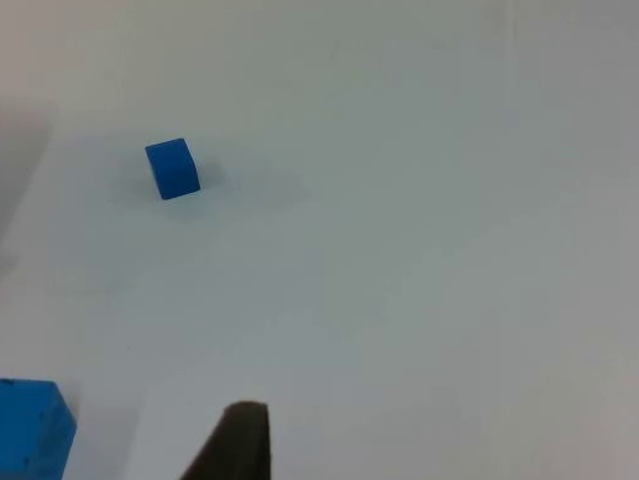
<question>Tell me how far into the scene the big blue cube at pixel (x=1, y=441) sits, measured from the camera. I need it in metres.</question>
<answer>0.368 m</answer>
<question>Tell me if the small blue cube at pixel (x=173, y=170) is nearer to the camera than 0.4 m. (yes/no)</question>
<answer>no</answer>
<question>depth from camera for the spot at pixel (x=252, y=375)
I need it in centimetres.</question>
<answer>44.4 cm</answer>
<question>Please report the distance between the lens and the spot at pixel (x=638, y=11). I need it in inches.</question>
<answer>27.1 in</answer>
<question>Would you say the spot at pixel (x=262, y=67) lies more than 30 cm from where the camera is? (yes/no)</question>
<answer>yes</answer>
